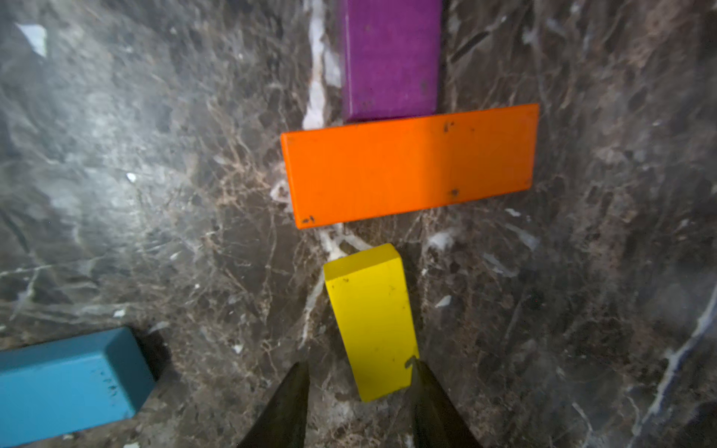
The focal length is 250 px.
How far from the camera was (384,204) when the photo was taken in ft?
0.283

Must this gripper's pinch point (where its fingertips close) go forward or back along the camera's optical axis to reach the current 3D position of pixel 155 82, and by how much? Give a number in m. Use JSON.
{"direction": "back", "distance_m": 0.018}

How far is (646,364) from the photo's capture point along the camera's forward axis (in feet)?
0.559

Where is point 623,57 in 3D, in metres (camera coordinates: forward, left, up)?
(0.102, -0.110, 0.066)

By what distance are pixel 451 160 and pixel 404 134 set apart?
0.019 m

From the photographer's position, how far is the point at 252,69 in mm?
80

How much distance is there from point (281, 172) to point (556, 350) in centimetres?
17.9

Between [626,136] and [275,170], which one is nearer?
[275,170]

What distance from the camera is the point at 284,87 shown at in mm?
83

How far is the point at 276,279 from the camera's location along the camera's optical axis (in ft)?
0.337

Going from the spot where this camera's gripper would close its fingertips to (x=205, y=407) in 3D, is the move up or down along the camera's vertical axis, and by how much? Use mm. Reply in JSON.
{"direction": "down", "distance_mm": 25}

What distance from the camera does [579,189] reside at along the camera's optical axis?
0.118 metres

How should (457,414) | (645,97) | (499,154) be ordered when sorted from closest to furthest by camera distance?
(457,414)
(499,154)
(645,97)

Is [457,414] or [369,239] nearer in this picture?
[457,414]

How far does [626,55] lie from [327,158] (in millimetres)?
130

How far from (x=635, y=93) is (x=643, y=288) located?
4.19 inches

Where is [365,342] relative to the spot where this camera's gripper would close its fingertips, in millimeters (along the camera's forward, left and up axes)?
(6, -4, 8)

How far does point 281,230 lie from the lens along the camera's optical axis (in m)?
0.097

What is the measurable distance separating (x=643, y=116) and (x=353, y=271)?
14.5 cm

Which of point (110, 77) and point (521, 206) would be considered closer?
point (110, 77)

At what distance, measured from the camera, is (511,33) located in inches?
3.61

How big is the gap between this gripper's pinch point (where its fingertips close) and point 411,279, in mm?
43

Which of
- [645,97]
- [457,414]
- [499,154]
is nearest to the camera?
[457,414]

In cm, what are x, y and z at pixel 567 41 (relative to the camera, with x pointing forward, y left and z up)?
(9.6, -8.1, 6.8)

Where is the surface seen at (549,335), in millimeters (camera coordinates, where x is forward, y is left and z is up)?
(143, -111, -56)

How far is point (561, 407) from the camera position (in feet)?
0.547

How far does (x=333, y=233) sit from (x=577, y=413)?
8.33 inches
